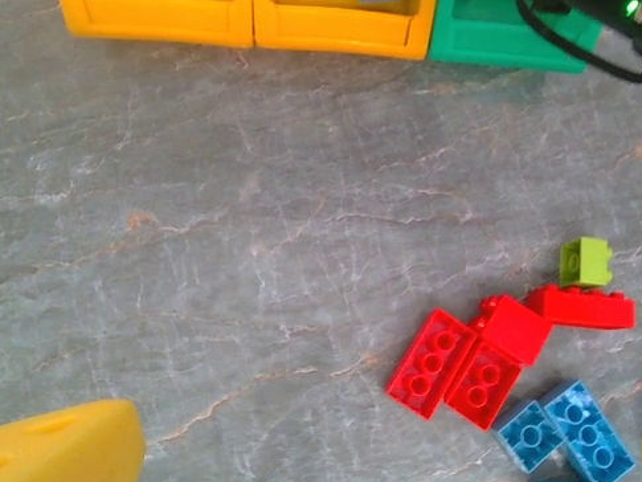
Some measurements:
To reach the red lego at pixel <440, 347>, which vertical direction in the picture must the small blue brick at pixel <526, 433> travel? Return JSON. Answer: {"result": "up"}
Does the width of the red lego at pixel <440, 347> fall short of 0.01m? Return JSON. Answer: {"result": false}
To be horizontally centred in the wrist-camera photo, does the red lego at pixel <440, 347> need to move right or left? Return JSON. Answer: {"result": "left"}
